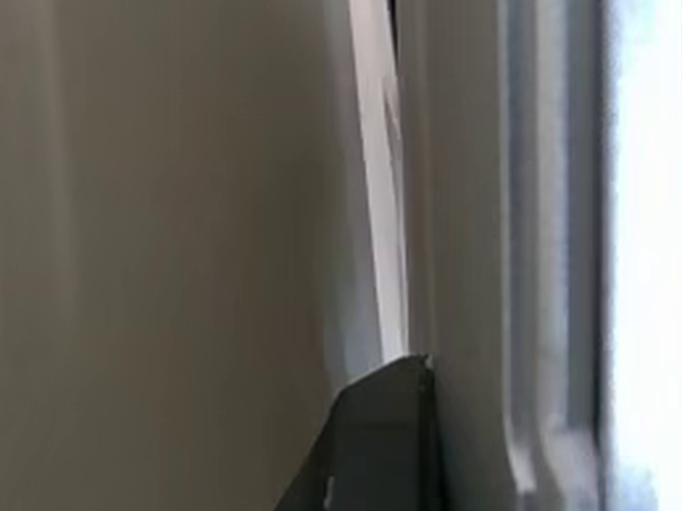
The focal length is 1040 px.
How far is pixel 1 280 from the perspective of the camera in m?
0.109

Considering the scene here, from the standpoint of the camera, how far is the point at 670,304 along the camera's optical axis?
2.26 inches

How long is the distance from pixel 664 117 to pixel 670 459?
0.019 metres

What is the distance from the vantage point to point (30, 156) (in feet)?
0.379

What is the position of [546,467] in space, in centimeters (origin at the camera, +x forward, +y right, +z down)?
(5.7, 1.2, 1.2)

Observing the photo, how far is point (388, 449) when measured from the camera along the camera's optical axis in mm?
74

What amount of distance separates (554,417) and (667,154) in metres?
0.016

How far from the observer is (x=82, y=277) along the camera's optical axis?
11.9 cm

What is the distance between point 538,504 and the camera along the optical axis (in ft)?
0.188

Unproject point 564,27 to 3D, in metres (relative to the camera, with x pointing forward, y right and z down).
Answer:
(0.058, 0.013, -0.013)

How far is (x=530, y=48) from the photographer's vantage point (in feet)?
0.190

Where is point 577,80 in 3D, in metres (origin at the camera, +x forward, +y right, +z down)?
(0.057, 0.013, -0.010)

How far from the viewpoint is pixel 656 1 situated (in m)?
0.057

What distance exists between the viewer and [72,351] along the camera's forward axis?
0.115 meters
